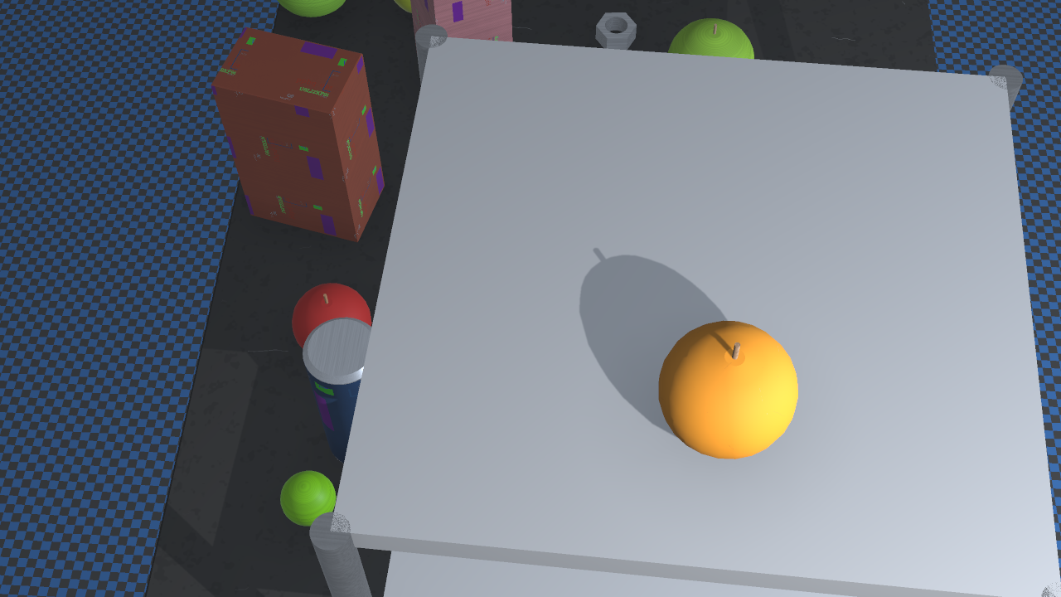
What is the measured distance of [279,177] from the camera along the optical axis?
1088 millimetres

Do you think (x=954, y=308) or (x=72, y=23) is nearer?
(x=954, y=308)

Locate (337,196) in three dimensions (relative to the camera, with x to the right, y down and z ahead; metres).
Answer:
(-0.154, -0.082, 1.083)

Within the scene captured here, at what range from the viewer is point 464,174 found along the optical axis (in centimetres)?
71.3

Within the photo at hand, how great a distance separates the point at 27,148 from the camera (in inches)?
79.70

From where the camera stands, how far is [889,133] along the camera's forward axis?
72.4 centimetres

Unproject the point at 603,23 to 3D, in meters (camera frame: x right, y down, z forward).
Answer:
(0.066, -0.251, 1.242)

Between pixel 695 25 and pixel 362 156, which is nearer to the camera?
pixel 362 156

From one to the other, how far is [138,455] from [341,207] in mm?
784

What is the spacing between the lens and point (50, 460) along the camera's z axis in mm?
1740

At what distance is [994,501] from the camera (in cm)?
60.7

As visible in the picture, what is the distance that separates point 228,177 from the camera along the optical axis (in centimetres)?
198.9

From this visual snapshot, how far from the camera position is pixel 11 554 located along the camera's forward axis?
1.670 meters

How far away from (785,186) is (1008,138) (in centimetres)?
12.5

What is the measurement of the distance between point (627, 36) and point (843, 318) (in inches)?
24.66

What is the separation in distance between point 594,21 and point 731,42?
16.1 cm

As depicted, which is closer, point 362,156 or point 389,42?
point 362,156
